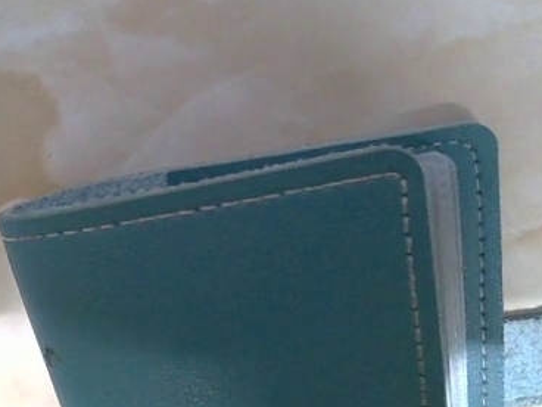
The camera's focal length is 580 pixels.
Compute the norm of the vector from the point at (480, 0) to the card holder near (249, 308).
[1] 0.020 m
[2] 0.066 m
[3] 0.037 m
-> 2
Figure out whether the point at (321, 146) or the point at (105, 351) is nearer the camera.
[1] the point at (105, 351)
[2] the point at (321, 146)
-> 1
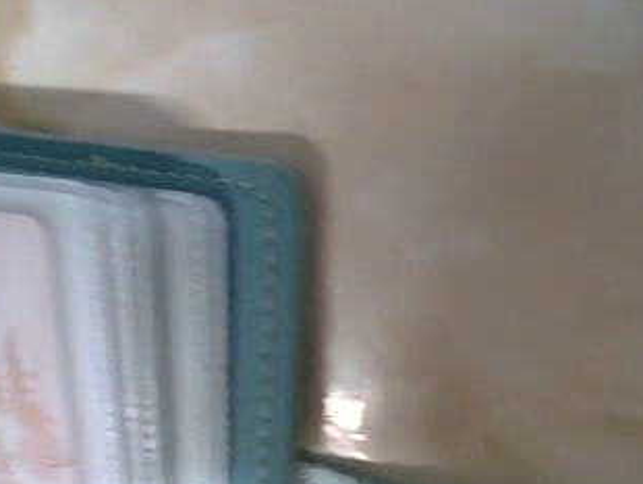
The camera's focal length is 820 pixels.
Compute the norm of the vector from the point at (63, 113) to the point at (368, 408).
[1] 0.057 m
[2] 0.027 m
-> 1
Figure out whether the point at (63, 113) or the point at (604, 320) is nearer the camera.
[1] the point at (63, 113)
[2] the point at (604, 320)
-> 2
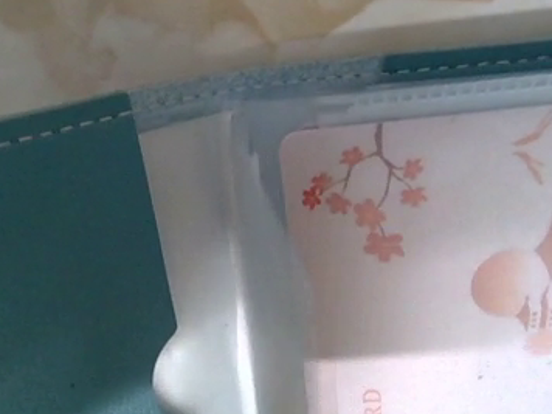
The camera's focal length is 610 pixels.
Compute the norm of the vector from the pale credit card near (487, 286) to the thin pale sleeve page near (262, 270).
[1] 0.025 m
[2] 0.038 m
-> 2
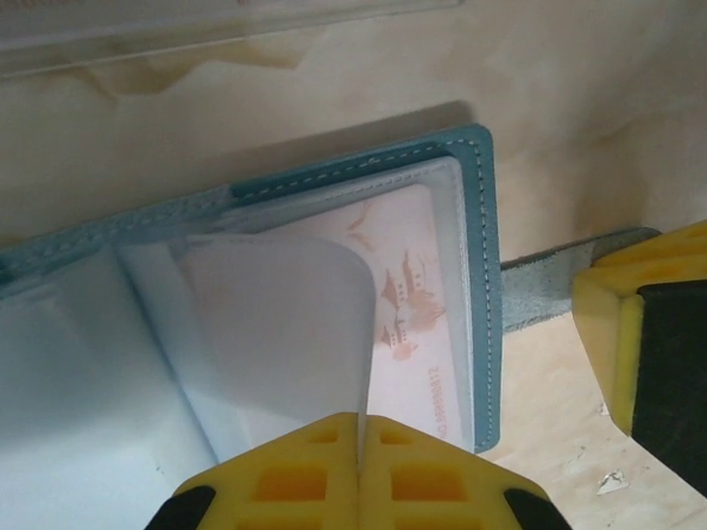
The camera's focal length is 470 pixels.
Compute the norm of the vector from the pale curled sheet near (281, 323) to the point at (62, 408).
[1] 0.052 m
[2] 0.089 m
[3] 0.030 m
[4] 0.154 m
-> 1
